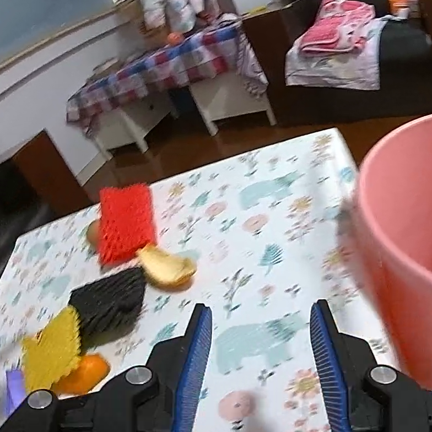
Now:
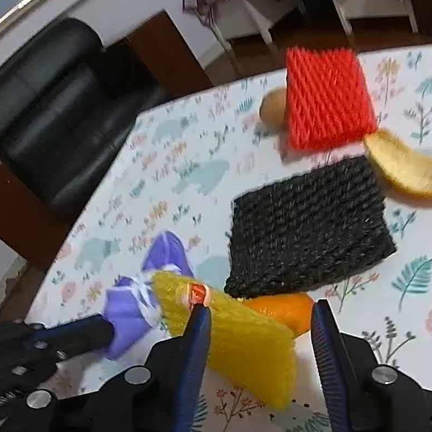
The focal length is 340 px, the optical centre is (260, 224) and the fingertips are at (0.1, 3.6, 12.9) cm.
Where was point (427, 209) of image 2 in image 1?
[177, 292]
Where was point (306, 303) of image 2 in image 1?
[101, 362]
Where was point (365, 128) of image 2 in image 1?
[144, 243]
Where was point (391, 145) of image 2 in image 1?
[156, 253]
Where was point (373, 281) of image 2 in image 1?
[141, 343]
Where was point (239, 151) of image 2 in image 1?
[77, 267]
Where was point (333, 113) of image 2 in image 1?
[125, 235]
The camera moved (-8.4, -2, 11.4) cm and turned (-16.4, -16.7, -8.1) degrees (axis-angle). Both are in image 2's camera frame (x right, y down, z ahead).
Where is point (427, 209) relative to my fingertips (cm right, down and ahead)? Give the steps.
In image 1: (177, 292)
Lens distortion: too large to triangulate
Depth ≈ 17.9 cm
Right of the camera ≈ 9.7 cm
Down from the camera ≈ -0.9 cm
Offset = (right, down, depth) - fingertips = (9.7, -0.9, 17.9) - (0.1, 3.6, 12.9) = (9.6, -4.5, 5.0) cm
Between the fingers? no
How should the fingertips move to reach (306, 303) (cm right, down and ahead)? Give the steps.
In image 1: (101, 362)
Lens distortion: too large to triangulate
Depth ≈ 16.5 cm
Right of the camera = (x - centre x) · depth / focal length = (306 - 260) · 16.5 / 340 = 2.2 cm
Down from the camera = (y - centre y) · depth / focal length = (303 - 224) · 16.5 / 340 = 3.8 cm
Offset = (right, down, depth) - fingertips = (2.2, 3.8, 16.5) - (0.1, 3.6, 12.9) = (2.1, 0.2, 3.6) cm
Between the fingers? no
